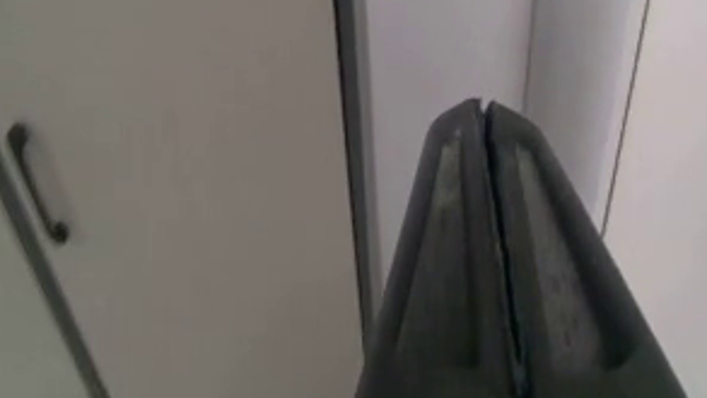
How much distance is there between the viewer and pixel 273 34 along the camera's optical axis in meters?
0.464

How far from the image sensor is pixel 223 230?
1.893 feet

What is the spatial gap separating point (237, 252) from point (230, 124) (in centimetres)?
11.9

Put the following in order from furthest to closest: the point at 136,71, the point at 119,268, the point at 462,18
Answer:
the point at 462,18
the point at 119,268
the point at 136,71

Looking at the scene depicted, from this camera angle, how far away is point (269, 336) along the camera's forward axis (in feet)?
2.179

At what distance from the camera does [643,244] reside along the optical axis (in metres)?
0.587

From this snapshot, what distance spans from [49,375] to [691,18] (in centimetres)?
57.8

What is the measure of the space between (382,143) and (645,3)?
0.449m

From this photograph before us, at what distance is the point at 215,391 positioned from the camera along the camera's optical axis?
0.720m

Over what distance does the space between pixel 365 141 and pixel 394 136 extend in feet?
1.123

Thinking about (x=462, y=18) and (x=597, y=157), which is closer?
(x=597, y=157)

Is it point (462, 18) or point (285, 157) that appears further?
point (462, 18)

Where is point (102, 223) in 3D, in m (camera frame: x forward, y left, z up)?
(0.577, 0.175, -0.016)

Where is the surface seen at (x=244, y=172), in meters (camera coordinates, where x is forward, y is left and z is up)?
(0.539, 0.072, 0.018)

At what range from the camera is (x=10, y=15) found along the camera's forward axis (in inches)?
18.30

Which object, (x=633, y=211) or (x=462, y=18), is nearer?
(x=633, y=211)

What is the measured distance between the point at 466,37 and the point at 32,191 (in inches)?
16.81

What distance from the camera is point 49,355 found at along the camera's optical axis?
2.246 ft

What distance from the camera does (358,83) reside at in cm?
48.7

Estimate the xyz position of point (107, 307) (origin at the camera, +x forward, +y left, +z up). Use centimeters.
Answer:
(64.1, 19.0, -8.3)

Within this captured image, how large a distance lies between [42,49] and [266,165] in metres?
0.150

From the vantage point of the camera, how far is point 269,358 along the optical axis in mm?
683

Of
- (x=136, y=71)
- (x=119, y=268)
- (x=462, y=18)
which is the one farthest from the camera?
(x=462, y=18)
